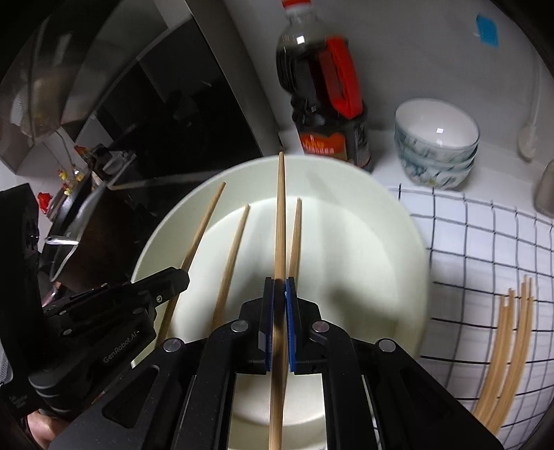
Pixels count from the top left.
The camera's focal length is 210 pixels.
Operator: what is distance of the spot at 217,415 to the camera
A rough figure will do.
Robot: Around 4 centimeters.
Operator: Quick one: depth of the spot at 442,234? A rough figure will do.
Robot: Around 19 centimeters.
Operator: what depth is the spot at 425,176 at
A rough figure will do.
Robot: Around 21 centimeters.
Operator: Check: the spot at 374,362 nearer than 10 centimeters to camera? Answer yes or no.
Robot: Yes.
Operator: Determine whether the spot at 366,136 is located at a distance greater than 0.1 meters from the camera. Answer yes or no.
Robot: Yes.
